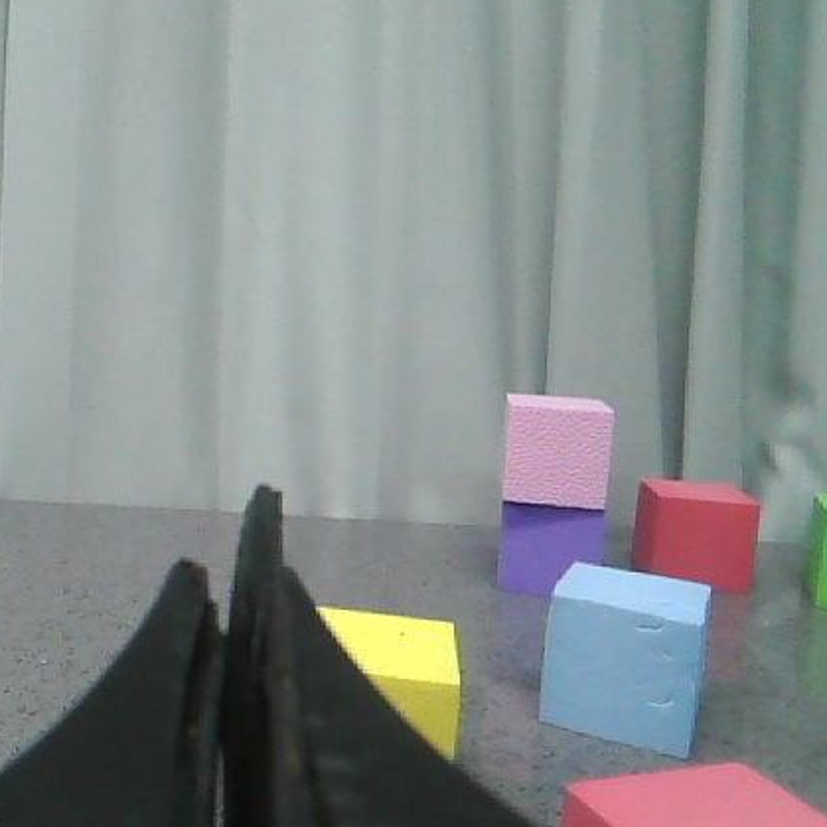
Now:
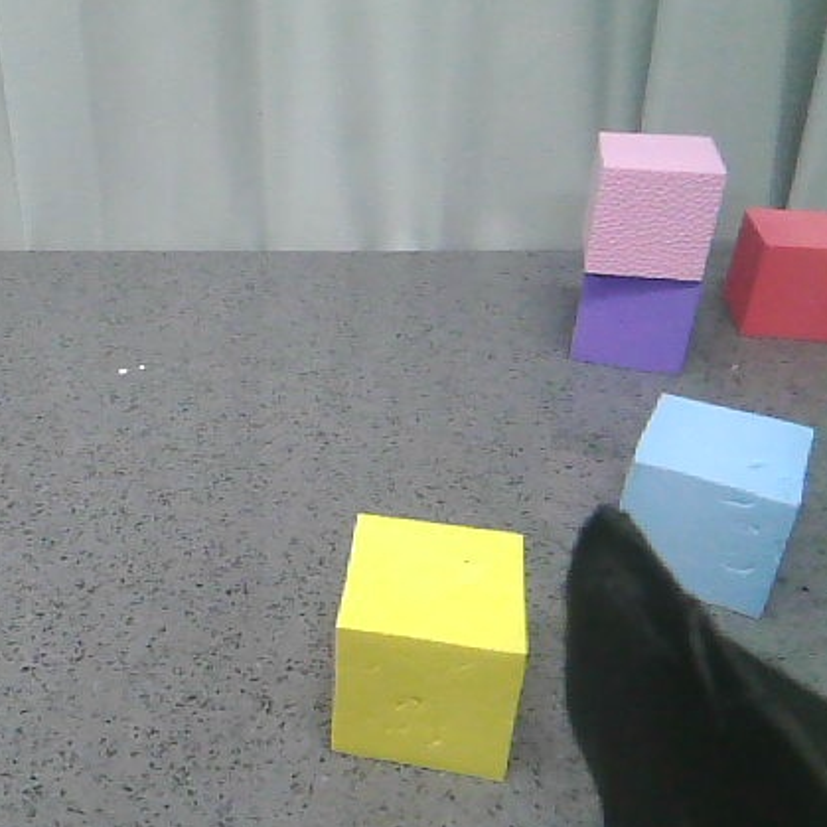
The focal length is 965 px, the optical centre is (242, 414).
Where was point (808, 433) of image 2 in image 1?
[705, 589]
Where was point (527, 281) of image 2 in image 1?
[456, 541]
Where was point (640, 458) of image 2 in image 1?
[558, 594]
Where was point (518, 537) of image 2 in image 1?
[448, 626]
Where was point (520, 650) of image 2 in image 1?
[453, 681]
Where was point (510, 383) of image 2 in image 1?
[442, 600]
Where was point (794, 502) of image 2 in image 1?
[699, 626]
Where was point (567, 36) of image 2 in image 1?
[477, 341]
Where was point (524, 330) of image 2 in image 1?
[453, 570]
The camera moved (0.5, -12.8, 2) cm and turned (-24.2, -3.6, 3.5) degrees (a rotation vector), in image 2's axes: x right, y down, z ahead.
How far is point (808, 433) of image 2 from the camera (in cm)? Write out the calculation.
In image 1: (705, 589)
Lens distortion: small
Corrected for the turn = (705, 589) rotated by (24.2, 3.6, -3.5) degrees = (790, 141)
Parallax in y = 141 - 433 = -292 px
Pixels from centre = 141 - 414 = -273 px
Depth = (focal length * move down - pixels from centre * move ahead) / parallax = (965 * (-12.8) - (-273) * 2) / (-292) = (-12352 - (-546)) / (-292) = -11806 / (-292) = 40.4 cm
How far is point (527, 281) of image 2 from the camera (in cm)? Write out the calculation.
In image 1: (456, 541)
Lens distortion: small
Corrected for the turn = (456, 541) rotated by (24.2, 3.6, -3.5) degrees = (526, 107)
Parallax in y = 107 - 281 = -174 px
Pixels from centre = 107 - 414 = -307 px
Depth = (focal length * move down - pixels from centre * move ahead) / parallax = (965 * (-12.8) - (-307) * 2) / (-174) = (-12352 - (-614)) / (-174) = -11738 / (-174) = 67.5 cm
